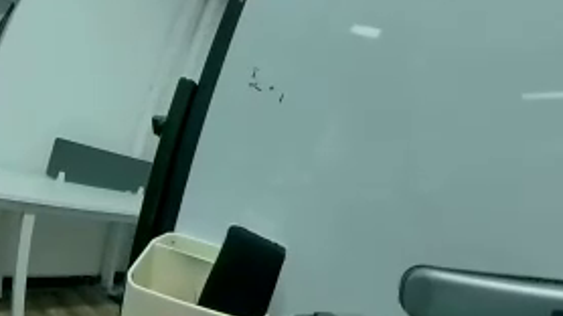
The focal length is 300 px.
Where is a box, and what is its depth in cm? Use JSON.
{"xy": [169, 272], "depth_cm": 26.7}
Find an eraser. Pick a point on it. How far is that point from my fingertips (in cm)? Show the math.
Where the fingertips would meet: pixel (320, 312), depth ≈ 11.0 cm
Eraser: pixel (246, 272), depth ≈ 24.0 cm
Ahead = object depth − fingertip depth = 24.0 − 11.0 = 13.0 cm
Right of the fingertips ≈ -5.2 cm
Down from the fingertips ≈ 2.9 cm
Total distance = √(ahead² + right² + down²) = √(13.0² + (-5.2)² + 2.9²) = 14.3 cm
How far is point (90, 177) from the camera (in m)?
1.842
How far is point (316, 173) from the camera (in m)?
0.334
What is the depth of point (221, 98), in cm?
33.2
